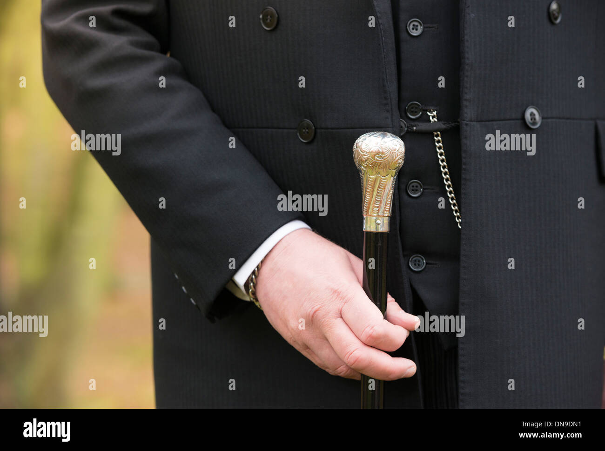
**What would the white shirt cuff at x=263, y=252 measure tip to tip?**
Best guess, 7.8 cm.

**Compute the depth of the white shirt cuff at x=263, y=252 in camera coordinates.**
73.1 cm.

